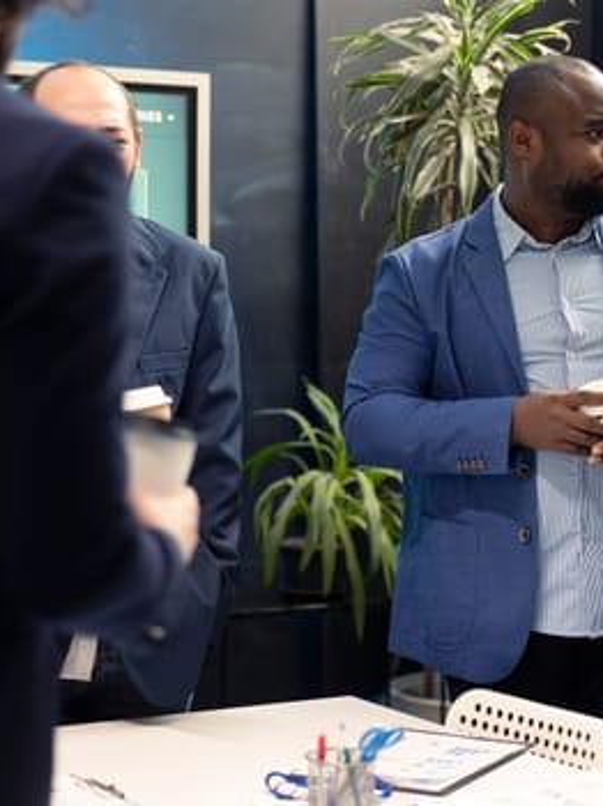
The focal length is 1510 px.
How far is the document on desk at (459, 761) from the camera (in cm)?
219.3
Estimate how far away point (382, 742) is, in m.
1.887
